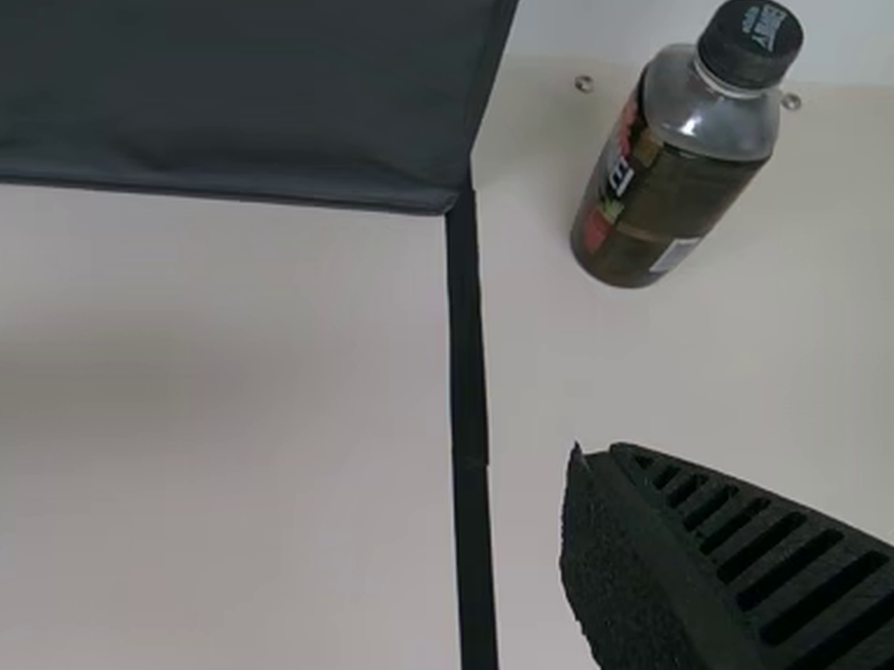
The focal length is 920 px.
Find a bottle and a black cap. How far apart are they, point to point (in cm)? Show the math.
Bottle: at (699, 124), depth ≈ 42.4 cm
Black cap: at (750, 43), depth ≈ 39.6 cm
Offset in the image plane ≈ 2.9 cm
Depth offset = 42.4 - 39.6 = 2.8 cm
Total distance = sqrt(offset in the image plane^2 + depth offset^2) = sqrt(2.9^2 + 2.8^2) = 4.0 cm
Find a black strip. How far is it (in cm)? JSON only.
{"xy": [462, 229], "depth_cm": 54.1}
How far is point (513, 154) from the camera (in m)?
0.57
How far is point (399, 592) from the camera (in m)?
0.44
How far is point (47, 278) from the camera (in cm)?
50.6
